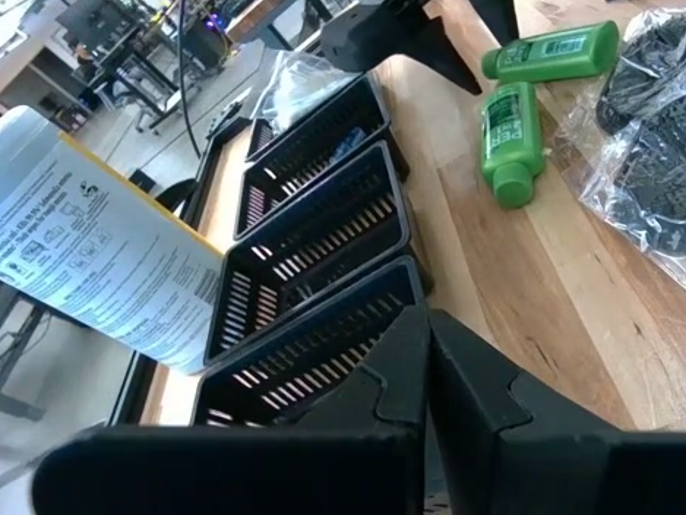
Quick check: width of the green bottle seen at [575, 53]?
Approx. 34 mm
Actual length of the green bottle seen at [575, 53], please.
Approx. 94 mm
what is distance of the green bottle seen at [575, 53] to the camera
Approx. 313 mm
